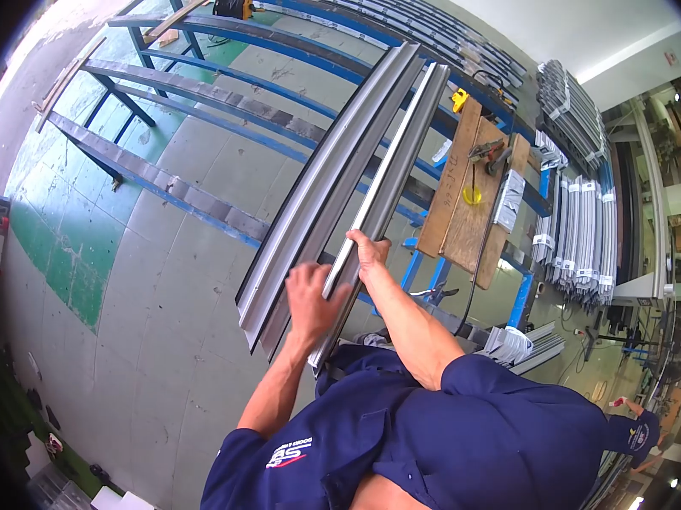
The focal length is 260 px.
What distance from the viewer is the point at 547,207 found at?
77.5 centimetres

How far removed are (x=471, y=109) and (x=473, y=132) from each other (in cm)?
10.3

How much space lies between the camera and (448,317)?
2.224ft

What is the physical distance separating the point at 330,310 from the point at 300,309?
0.06m

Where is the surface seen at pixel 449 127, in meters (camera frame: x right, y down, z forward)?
(0.369, -0.442, 0.769)

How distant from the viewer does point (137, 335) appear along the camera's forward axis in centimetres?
120.3

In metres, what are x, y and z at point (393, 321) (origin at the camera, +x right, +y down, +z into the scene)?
(0.095, 0.120, 0.456)

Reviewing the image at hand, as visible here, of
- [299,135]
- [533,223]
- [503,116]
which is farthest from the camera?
[533,223]

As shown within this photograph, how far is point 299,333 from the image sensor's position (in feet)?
1.57

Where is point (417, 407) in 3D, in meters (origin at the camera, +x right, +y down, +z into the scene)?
(0.082, 0.169, 0.244)

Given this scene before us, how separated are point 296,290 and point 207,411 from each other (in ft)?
4.48

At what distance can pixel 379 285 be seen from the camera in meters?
0.51

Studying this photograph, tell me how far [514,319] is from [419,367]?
1.989 feet

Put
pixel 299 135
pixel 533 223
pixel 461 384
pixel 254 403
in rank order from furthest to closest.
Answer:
pixel 533 223
pixel 299 135
pixel 254 403
pixel 461 384

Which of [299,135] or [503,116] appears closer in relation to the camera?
[299,135]

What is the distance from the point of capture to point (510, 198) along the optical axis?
69.4 centimetres

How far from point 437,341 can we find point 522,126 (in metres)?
1.01

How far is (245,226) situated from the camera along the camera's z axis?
0.61 m

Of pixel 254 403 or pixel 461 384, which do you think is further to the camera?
pixel 254 403

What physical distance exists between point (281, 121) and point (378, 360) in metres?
0.65

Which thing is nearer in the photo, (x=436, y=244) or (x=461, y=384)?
(x=461, y=384)

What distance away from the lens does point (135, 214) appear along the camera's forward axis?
125.7 cm

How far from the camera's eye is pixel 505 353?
0.68 m
